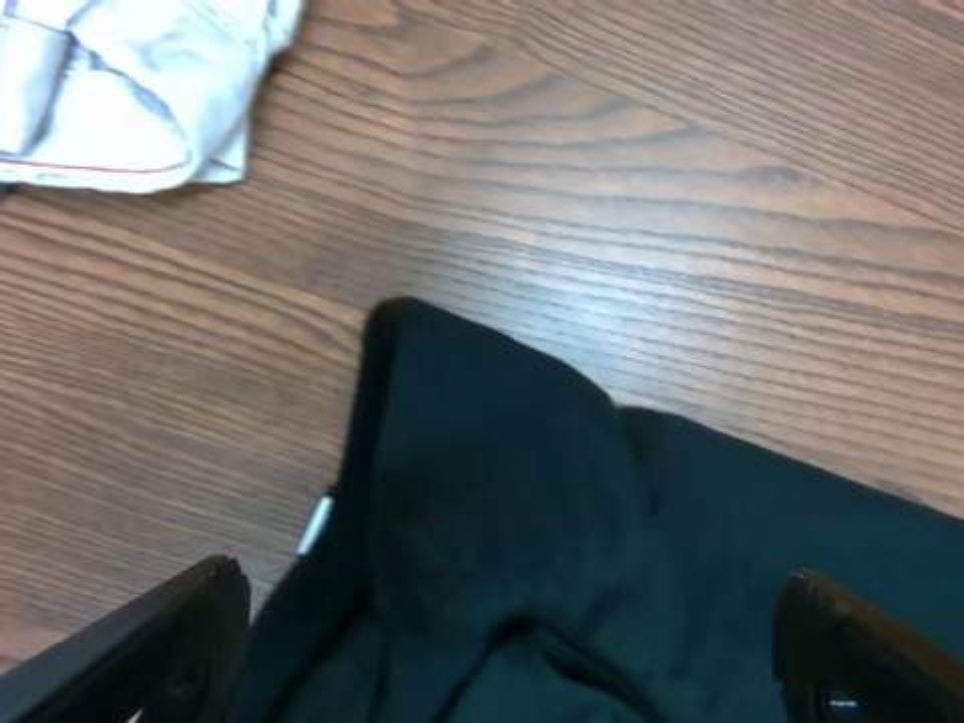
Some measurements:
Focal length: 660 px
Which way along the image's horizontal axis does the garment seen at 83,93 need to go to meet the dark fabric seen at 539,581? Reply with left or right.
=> right
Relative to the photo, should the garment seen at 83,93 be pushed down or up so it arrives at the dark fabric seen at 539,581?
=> down
